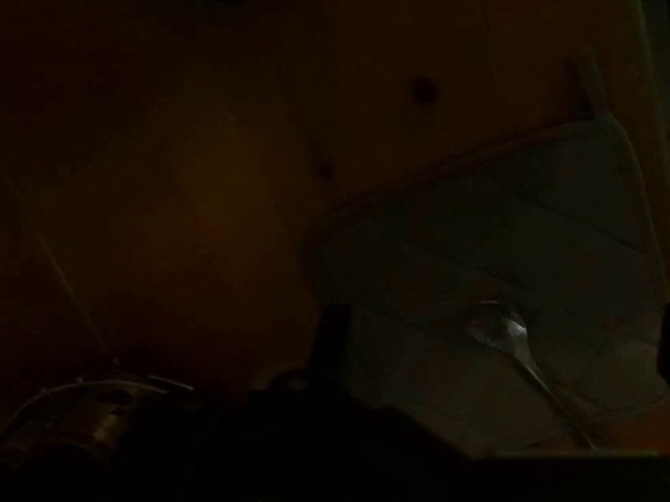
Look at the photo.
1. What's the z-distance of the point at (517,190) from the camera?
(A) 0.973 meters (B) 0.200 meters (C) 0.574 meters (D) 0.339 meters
D
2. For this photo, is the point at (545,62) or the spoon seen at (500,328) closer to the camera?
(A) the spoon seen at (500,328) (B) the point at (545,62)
B
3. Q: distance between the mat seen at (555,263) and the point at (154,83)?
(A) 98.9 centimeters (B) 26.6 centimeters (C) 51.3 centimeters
B
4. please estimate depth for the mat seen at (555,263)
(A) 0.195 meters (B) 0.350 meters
B
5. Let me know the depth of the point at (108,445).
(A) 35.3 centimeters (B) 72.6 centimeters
A
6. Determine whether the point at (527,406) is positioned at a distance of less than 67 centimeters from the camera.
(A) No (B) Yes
B
